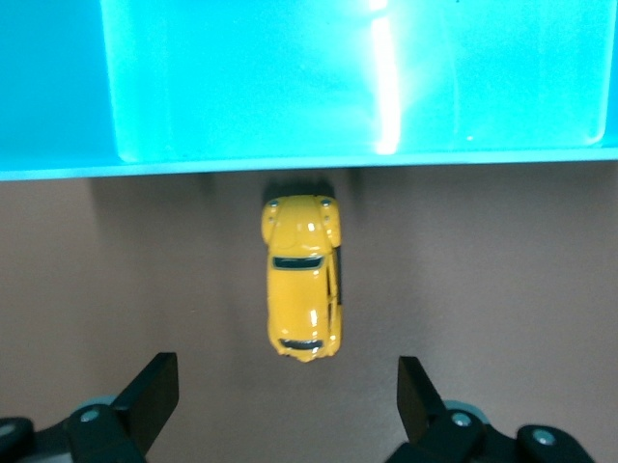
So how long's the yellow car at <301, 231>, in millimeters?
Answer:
approx. 103mm
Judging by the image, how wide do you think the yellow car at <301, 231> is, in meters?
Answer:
approx. 0.04m
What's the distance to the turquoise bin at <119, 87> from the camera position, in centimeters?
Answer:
approx. 25cm
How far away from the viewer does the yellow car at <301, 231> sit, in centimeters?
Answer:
approx. 22cm
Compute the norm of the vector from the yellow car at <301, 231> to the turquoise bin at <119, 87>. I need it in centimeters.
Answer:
approx. 16cm
